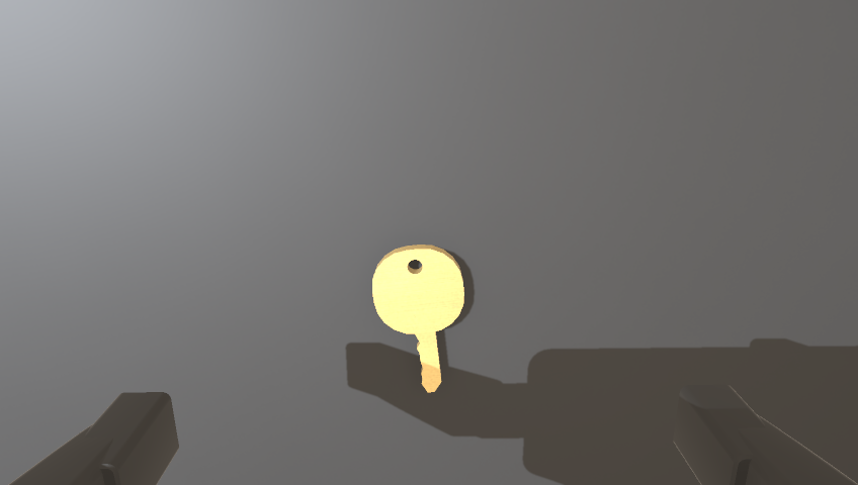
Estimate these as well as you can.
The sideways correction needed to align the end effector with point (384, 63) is 0.4 in left.
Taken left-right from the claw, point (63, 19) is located 3.4 in left.
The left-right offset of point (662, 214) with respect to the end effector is 2.4 in right.
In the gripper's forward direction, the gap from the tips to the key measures 1.7 in.
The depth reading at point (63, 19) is 5.4 in.
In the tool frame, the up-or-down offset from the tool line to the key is 0.3 in up.
